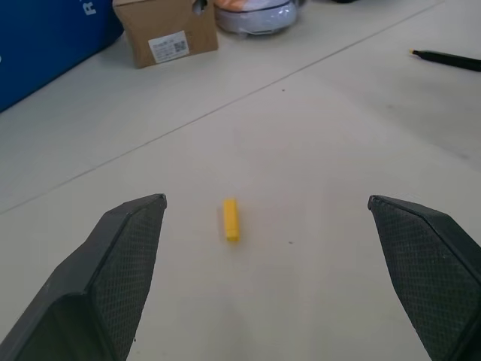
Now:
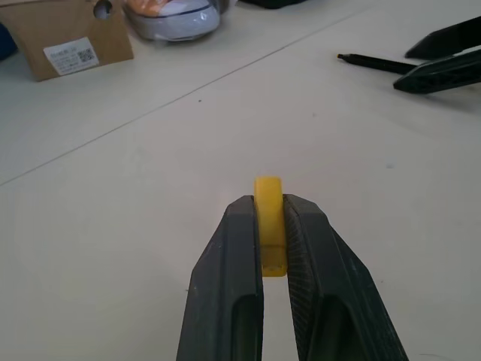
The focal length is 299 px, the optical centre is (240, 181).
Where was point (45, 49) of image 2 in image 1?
[150, 40]
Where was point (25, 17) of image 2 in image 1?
[138, 14]
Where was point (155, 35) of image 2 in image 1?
[239, 29]
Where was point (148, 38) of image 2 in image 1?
[231, 31]
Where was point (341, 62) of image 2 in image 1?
[415, 58]
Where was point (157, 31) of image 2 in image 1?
[240, 25]
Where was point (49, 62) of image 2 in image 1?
[150, 52]
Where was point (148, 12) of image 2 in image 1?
[231, 7]
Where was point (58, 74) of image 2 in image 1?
[155, 62]
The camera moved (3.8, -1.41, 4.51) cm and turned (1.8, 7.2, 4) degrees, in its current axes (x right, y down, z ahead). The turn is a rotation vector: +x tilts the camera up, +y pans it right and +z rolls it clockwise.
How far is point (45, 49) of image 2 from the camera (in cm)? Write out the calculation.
In image 1: (150, 40)
Lens distortion: small
Corrected for the turn = (150, 40) rotated by (-1.8, -7.2, -4) degrees = (99, 53)
Shift in x = 99 − 45 = 54 px
Pixels from centre = 99 − 240 = -141 px
Depth = (focal length × move right − pixels from centre × move ahead) / shift = (299 × 3.8 − (-141) × 4.51) / 54 = (1136.2 − (-635.91)) / 54 = 1772.11 / 54 = 32.8 cm
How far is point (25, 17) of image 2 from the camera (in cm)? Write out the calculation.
In image 1: (138, 14)
Lens distortion: small
Corrected for the turn = (138, 14) rotated by (-1.8, -7.2, -4) degrees = (84, 26)
Shift in x = 84 − 25 = 59 px
Pixels from centre = 84 − 240 = -156 px
Depth = (focal length × move right − pixels from centre × move ahead) / shift = (299 × 3.8 − (-156) × 4.51) / 59 = (1136.2 − (-703.56)) / 59 = 1839.76 / 59 = 31.2 cm
